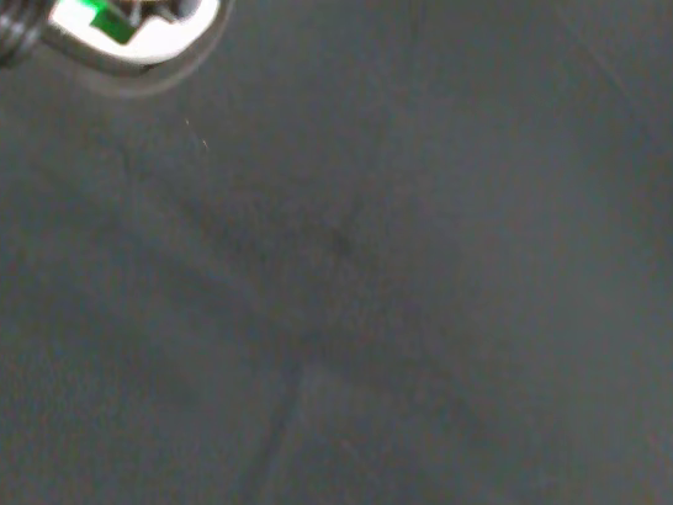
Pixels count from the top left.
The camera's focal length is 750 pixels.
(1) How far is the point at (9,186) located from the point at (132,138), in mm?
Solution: Estimated: 63 millimetres.
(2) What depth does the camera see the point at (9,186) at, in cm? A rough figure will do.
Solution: Approximately 30 centimetres.
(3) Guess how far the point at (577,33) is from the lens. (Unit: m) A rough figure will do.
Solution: Roughly 0.68 metres.
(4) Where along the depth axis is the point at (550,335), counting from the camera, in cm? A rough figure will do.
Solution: The point at (550,335) sits about 54 centimetres away.
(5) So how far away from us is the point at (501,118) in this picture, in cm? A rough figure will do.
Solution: About 56 centimetres.
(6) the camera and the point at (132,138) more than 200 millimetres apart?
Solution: yep
